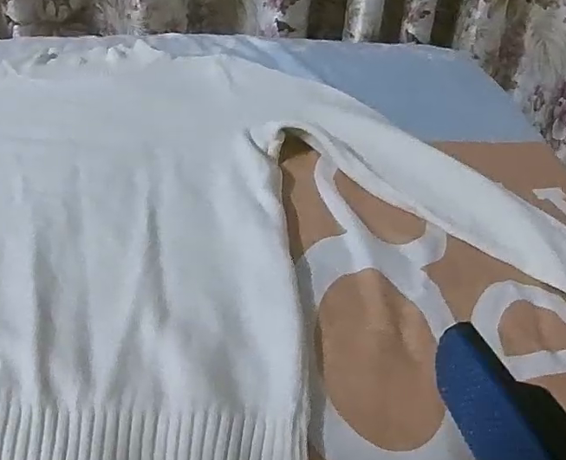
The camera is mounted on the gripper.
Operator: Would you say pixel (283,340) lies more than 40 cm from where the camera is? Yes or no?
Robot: No.
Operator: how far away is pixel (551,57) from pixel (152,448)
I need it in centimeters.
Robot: Around 85.0 cm.
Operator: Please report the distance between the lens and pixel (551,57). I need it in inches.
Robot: Around 31.2 in.
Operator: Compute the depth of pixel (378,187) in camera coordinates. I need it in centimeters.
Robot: Around 43.4 cm.
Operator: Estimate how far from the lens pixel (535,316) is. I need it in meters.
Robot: Around 0.352 m.
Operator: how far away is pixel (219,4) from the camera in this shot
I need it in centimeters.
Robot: Around 83.5 cm.
